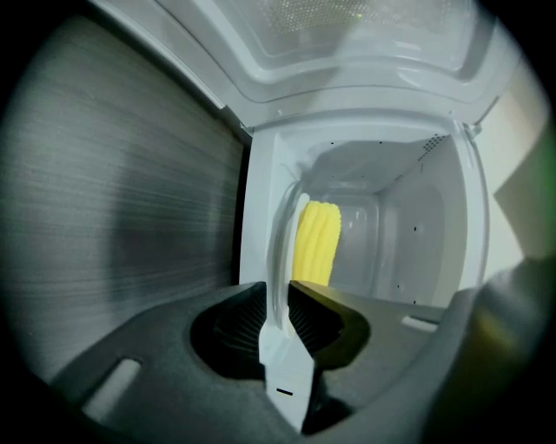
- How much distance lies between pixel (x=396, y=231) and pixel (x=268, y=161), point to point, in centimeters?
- 28.0 cm
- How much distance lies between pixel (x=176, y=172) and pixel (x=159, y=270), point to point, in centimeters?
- 6.9 cm
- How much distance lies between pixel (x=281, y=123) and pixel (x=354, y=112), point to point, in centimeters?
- 6.5 cm
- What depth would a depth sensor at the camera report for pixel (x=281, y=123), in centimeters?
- 10.8 cm
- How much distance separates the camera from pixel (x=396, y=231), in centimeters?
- 21.3 cm
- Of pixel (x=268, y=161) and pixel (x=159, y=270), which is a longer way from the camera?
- pixel (x=268, y=161)
